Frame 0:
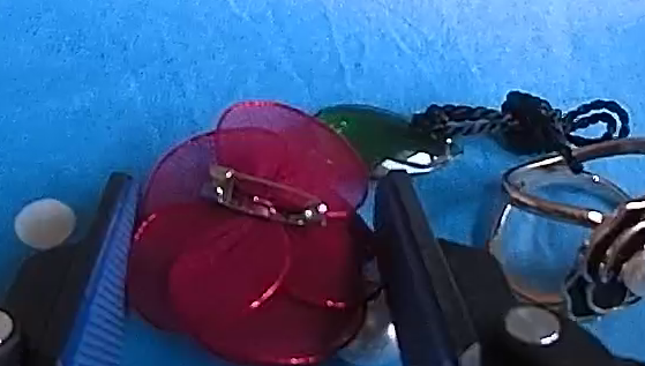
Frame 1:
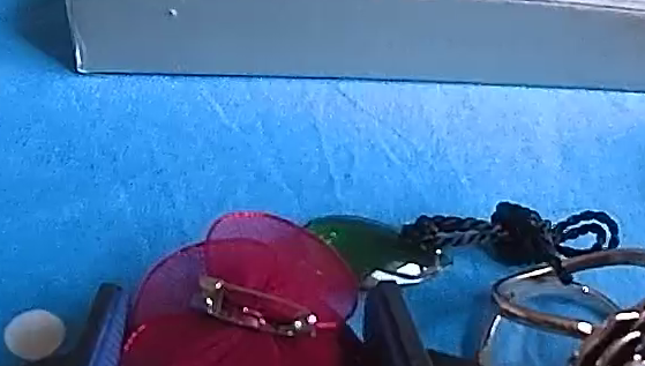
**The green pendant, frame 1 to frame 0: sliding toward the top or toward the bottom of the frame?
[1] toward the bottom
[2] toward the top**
2

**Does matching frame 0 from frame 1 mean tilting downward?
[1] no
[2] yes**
2

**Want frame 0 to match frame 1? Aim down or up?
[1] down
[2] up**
2

